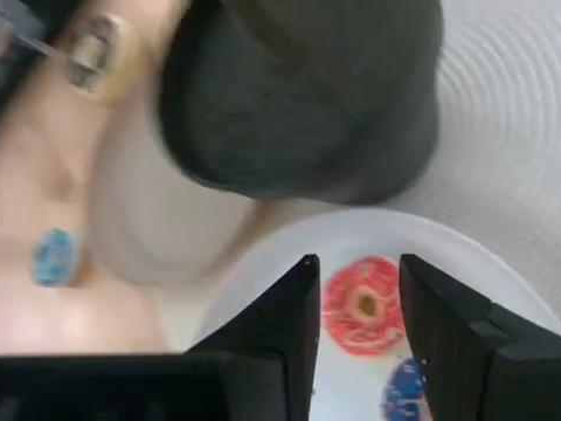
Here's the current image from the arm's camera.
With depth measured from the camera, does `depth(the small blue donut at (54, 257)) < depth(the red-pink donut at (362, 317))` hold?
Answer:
no
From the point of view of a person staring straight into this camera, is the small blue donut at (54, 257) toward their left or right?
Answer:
right
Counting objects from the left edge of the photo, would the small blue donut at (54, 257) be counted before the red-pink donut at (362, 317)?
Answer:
yes
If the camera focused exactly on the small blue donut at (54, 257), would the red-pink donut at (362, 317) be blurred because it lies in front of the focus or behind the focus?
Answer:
in front of the focus
